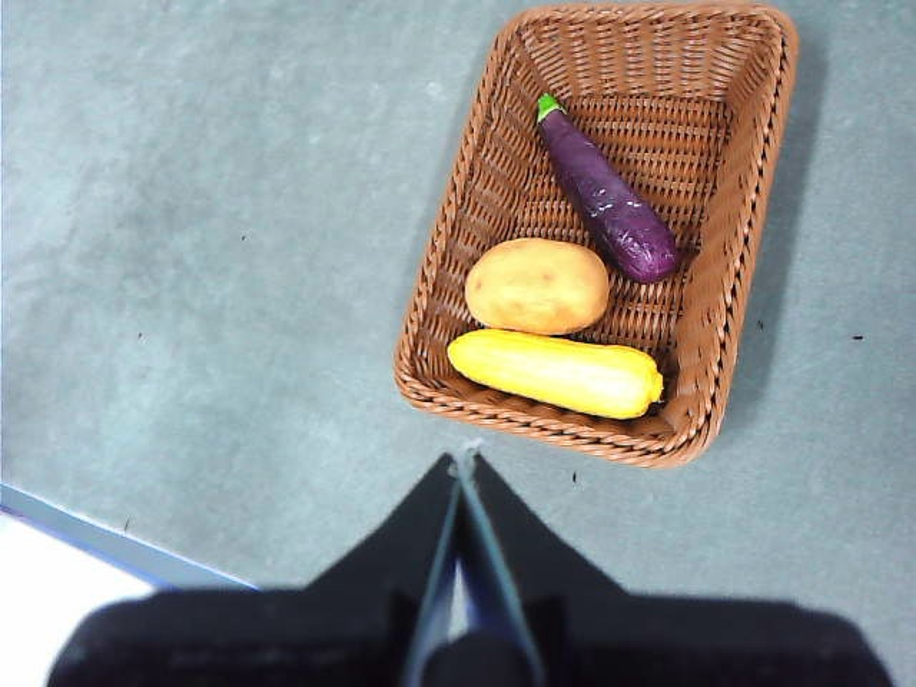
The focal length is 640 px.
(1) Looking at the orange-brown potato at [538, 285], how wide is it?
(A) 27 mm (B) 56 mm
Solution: B
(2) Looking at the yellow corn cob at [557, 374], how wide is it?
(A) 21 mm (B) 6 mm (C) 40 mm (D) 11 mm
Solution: C
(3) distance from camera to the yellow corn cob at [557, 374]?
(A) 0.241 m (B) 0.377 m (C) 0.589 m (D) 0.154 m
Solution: B
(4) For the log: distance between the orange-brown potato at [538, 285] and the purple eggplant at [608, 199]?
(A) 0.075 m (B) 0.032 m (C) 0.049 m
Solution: A
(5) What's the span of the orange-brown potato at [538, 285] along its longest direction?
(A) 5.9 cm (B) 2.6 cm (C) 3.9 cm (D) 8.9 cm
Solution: D
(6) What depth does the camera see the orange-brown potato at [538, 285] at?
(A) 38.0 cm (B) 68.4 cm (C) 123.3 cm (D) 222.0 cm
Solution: A
